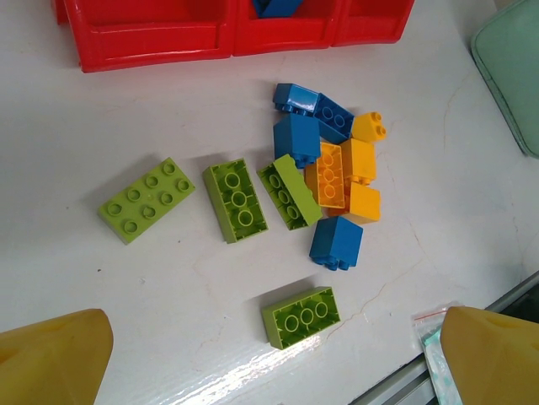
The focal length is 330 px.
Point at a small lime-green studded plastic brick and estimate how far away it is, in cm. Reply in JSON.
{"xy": [301, 316], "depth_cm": 27.3}
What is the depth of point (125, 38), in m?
0.226
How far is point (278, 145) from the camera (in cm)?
31.3
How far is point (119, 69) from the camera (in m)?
0.240
